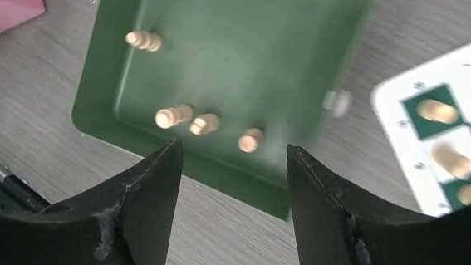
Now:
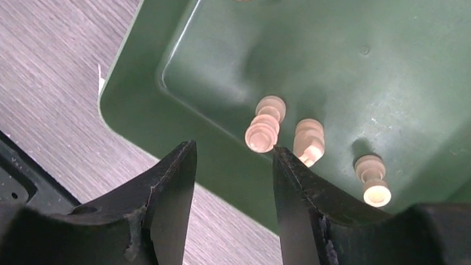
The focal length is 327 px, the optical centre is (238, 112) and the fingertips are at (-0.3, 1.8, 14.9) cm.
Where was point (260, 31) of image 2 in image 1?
[167, 69]
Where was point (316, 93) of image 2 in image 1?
[208, 95]
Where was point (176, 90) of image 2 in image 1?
[126, 116]
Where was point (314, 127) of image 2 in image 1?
[209, 114]
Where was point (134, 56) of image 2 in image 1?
[90, 92]
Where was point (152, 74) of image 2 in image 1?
[110, 109]
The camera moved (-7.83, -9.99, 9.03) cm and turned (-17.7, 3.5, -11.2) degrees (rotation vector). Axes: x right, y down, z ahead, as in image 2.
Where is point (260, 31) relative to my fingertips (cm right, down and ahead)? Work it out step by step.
Match in image 1: (167, 69)
Lens distortion: small
Corrected for the turn = (167, 69) rotated by (17.7, -3.5, 11.2) degrees = (159, -60)
Disparity in x = 159 − 260 = -101 px
Pixels from centre = 159 − 238 = -79 px
Depth = (focal length × move right − pixels from centre × move ahead) / disparity = (327 × (-7.83) − (-79) × 9.03) / (-101) = (-2560.41 − (-713.37)) / (-101) = -1847.04 / (-101) = 18.3 cm
Right of the camera = (x − centre x) × depth / focal length = (260 − 238) × 18.3 / 327 = 1.2 cm
Down from the camera = (y − centre y) × depth / focal length = (31 − 112) × 18.3 / 327 = -4.5 cm
From the fingertips = (right, down, depth) − fingertips = (1.2, -4.5, 18.3) − (-0.3, 1.8, 14.9) = (1.5, -6.3, 3.4) cm
Is that point where the fingertips would close? no
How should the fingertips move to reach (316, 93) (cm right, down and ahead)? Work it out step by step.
Match in image 1: (208, 95)
Lens distortion: small
Corrected for the turn = (208, 95) rotated by (17.7, -3.5, 11.2) degrees = (199, -20)
Disparity in x = 199 − 316 = -117 px
Pixels from centre = 199 − 238 = -39 px
Depth = (focal length × move right − pixels from centre × move ahead) / disparity = (327 × (-7.83) − (-39) × 9.03) / (-117) = (-2560.41 − (-352.17)) / (-117) = -2208.24 / (-117) = 18.9 cm
Right of the camera = (x − centre x) × depth / focal length = (316 − 238) × 18.9 / 327 = 4.5 cm
Down from the camera = (y − centre y) × depth / focal length = (93 − 112) × 18.9 / 327 = -1.1 cm
From the fingertips = (right, down, depth) − fingertips = (4.5, -1.1, 18.9) − (-0.3, 1.8, 14.9) = (4.8, -2.9, 4.0) cm
Is that point where the fingertips would close? no
